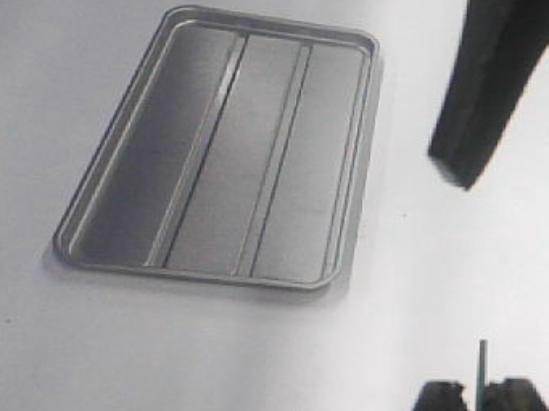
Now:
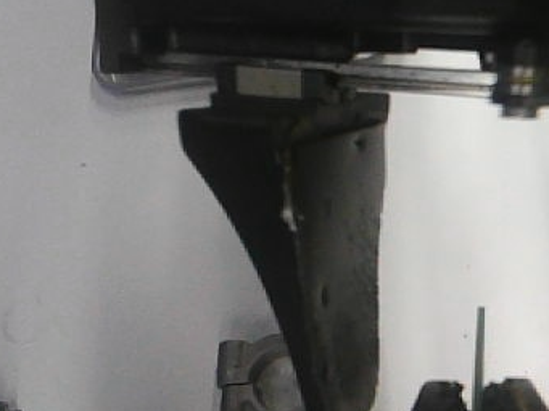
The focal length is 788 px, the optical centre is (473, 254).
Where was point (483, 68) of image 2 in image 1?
moved
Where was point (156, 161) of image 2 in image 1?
[81, 334]
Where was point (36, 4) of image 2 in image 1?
[23, 171]
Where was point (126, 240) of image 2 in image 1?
[22, 402]
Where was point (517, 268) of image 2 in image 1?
out of view
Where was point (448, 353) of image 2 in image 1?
out of view
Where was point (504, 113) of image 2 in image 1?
moved
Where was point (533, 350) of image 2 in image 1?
out of view
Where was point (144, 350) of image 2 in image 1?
out of view
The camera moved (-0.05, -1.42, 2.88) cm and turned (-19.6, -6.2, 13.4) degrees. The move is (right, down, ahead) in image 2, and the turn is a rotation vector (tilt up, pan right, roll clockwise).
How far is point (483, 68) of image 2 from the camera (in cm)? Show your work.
In image 1: it moved, so can't triangulate
Depth: about 14.3 cm
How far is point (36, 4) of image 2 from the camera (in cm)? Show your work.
In image 1: (23, 171)
Lens distortion: small
Corrected for the turn = (23, 171) rotated by (19.6, 6.2, -13.4) degrees = (63, -3)
Disparity in x = 63 - 36 = 27 px
Pixels from centre = 63 - 473 = -410 px
Depth = (focal length * move right - pixels from centre * move ahead) / disparity = (788 * (-0.05) - (-410) * 2.88) / 27 = (-39.4 - (-1180.8)) / 27 = 1141.4 / 27 = 42.3 cm
